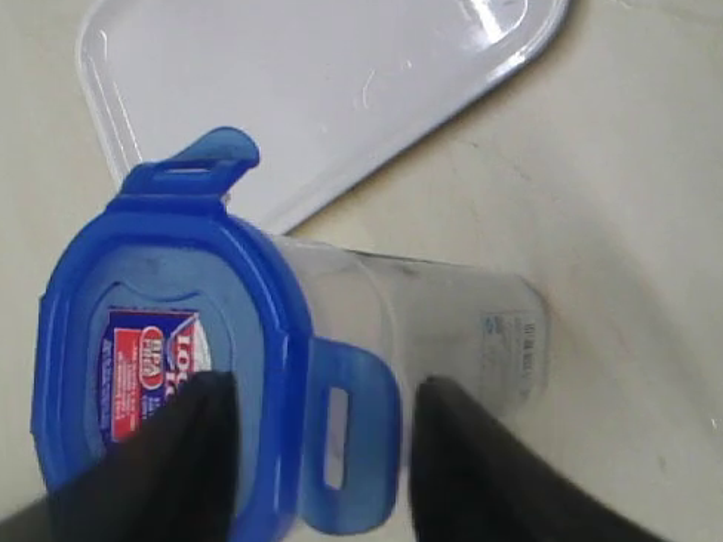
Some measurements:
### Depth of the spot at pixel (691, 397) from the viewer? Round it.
About 26 centimeters

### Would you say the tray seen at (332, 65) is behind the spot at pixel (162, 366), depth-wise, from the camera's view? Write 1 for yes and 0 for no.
1

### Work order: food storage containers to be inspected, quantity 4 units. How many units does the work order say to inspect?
4 units

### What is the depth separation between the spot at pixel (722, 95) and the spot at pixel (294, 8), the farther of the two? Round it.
About 10 centimeters

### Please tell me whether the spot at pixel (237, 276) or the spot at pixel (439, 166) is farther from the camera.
The spot at pixel (439, 166)

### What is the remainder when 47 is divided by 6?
5

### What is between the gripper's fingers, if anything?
The edge of a blue lid with its side latch

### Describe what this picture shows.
A clear plastic container with a blue lid lies on its side on a pale surface beside a whitish tray, with dark gripper fingers at the bottom edge.

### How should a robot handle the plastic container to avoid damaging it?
Grip it gently without crushing the sides

